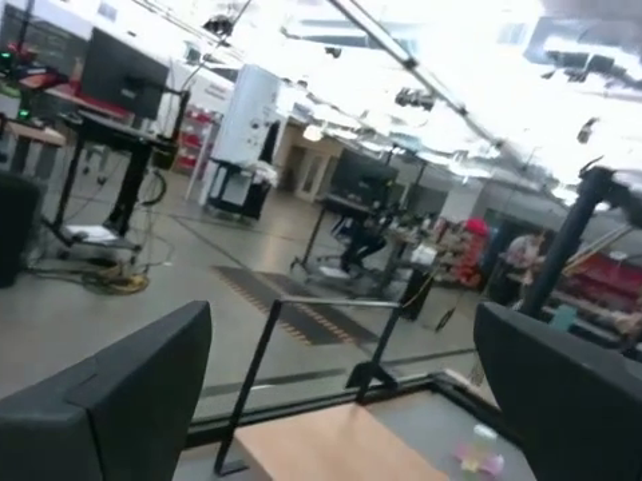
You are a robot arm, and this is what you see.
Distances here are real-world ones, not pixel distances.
Prompt: How far from point [213, 38] is point [430, 328]?
Response: About 3.55 m.

Prompt: When you look at this picture and think about how far things are from the camera, which would you say is nearer, point [213, 38] or point [106, 460]?
Response: Point [106, 460].

Prompt: Point [446, 140] is how far from the camera?
Response: About 4.70 m.

Prompt: distance camera point [107, 186]
Response: About 4.10 m.

Prompt: Give me the direct distance from point [520, 181] to point [107, 186].
Response: About 4.06 m.

Prompt: how far away is point [3, 334] from the camera in this shot
Response: About 1.98 m.

Prompt: Give the 3D distance separating point [446, 140] and point [3, 334].
Response: About 4.22 m.

Prompt: For point [520, 181] and point [430, 328], how much farther from the camera is the first?
Response: About 0.63 m.

